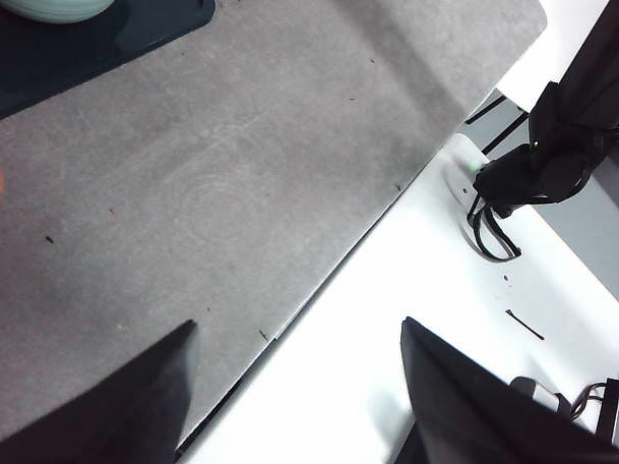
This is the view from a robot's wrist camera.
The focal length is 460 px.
What's the left-right separation from the fingertips to the bowl seen at 50,1? Answer in a sentence.
=> In the left-right direction, the bowl seen at 50,1 is displaced from the claw by 17.4 centimetres left.
Along the direction of approach, how far does the bowl seen at 50,1 lie ahead of the tips? Answer in a sentence.
=> Counting only the direction the gripper points, the bowl seen at 50,1 is ahead of the jaw tips by 24.7 centimetres.
